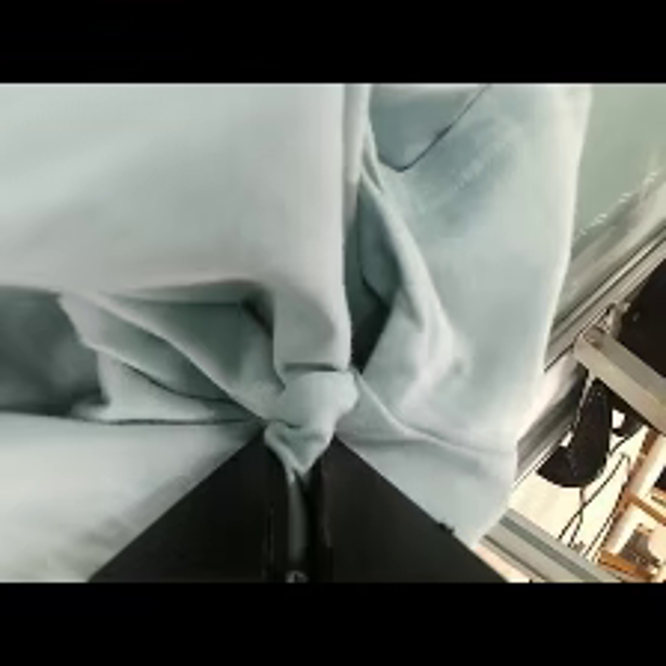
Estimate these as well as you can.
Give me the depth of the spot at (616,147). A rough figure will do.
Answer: Somewhere near 42 cm.
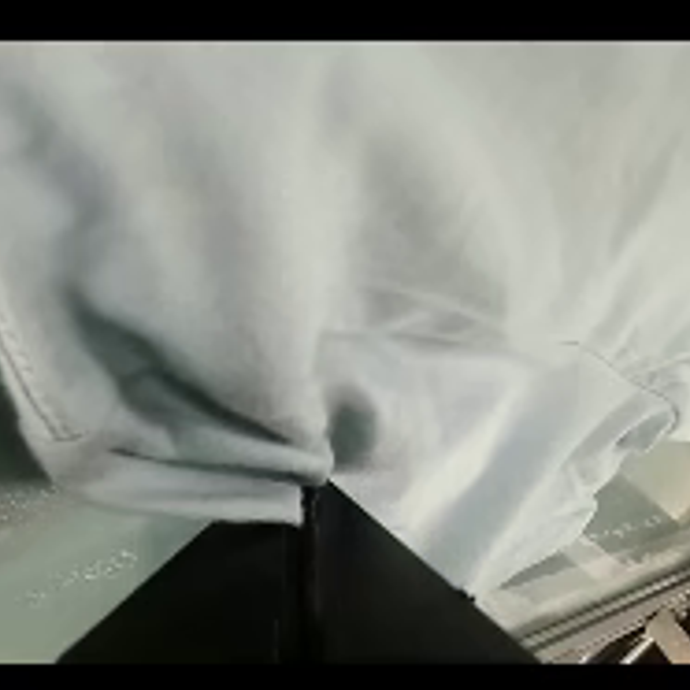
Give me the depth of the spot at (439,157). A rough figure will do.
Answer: Somewhere near 14 cm.
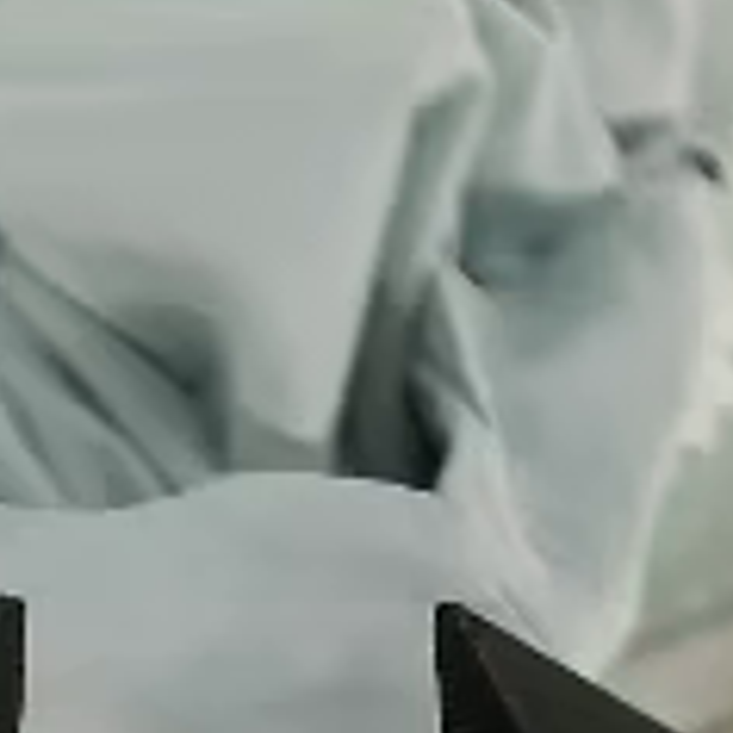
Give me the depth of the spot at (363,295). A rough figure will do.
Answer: Somewhere near 36 cm.
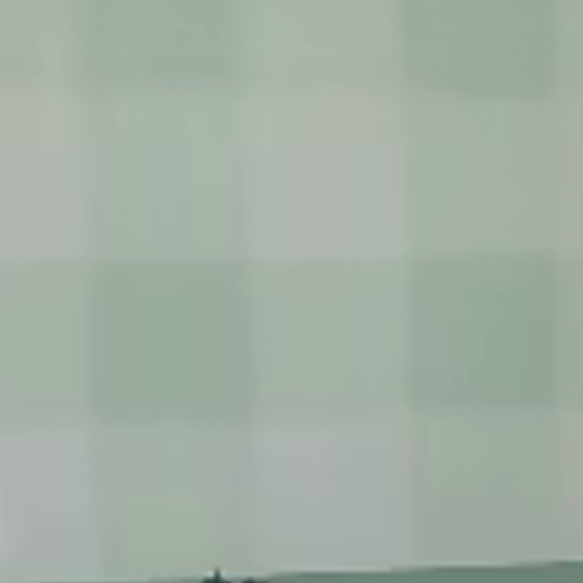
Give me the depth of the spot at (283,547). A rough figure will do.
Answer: Somewhere near 32 cm.
